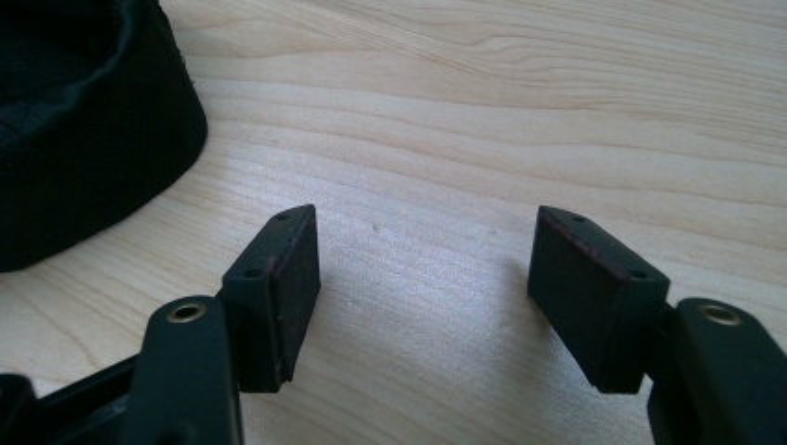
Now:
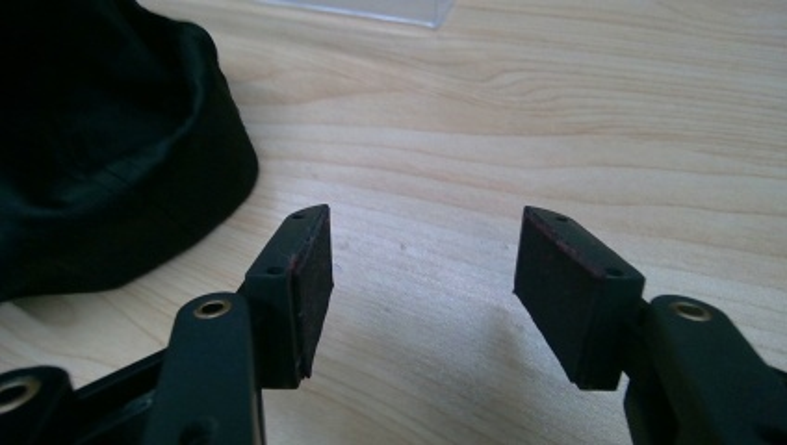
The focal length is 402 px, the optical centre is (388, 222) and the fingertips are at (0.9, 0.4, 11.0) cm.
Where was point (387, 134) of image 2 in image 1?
[360, 98]
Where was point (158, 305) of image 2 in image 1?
[74, 291]
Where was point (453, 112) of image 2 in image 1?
[437, 77]
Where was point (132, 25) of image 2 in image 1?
out of view
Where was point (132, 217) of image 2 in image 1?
[31, 181]
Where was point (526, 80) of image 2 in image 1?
[518, 47]
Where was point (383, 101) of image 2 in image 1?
[357, 60]
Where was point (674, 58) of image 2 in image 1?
[675, 33]
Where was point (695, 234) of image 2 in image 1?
[697, 224]
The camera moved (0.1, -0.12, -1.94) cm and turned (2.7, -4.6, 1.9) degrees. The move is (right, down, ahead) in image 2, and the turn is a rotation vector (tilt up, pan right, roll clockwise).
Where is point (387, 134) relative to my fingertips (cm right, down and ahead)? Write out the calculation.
Match in image 1: (360, 98)
Lens distortion: small
Without the rotation = (360, 98) rotated by (-2.7, 4.6, -1.9) degrees = (389, 119)
Shift in y = 119 - 134 = -15 px
Pixels from centre = 119 - 222 = -103 px
Depth = (focal length * move down - pixels from centre * move ahead) / shift = (402 * (-0.12) - (-103) * (-1.94)) / (-15) = (-48.24 - 199.82) / (-15) = -248.06 / (-15) = 16.5 cm
Right of the camera = (x - centre x) * depth / focal length = (387 - 388) * 16.5 / 402 = 0.0 cm
Down from the camera = (y - centre y) * depth / focal length = (134 - 222) * 16.5 / 402 = -3.6 cm
From the fingertips = (right, down, depth) - fingertips = (0.0, -3.6, 16.5) - (0.9, 0.4, 11.0) = (-0.9, -4.0, 5.5) cm
Between the fingers? no
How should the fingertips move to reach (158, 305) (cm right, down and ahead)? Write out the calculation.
Match in image 1: (74, 291)
Lens distortion: small
Without the rotation = (74, 291) rotated by (-2.7, 4.6, -1.9) degrees = (123, 316)
Shift in x = 123 - 158 = -35 px
Pixels from centre = 123 - 388 = -265 px
Depth = (focal length * move right - pixels from centre * move ahead) / shift = (402 * 0.1 - (-265) * (-1.94)) / (-35) = (40.2 - 514.1) / (-35) = -473.9 / (-35) = 13.5 cm
Right of the camera = (x - centre x) * depth / focal length = (158 - 388) * 13.5 / 402 = -7.7 cm
Down from the camera = (y - centre y) * depth / focal length = (305 - 222) * 13.5 / 402 = 2.8 cm
From the fingertips = (right, down, depth) - fingertips = (-7.7, 2.8, 13.5) - (0.9, 0.4, 11.0) = (-8.6, 2.4, 2.5) cm
Between the fingers? no
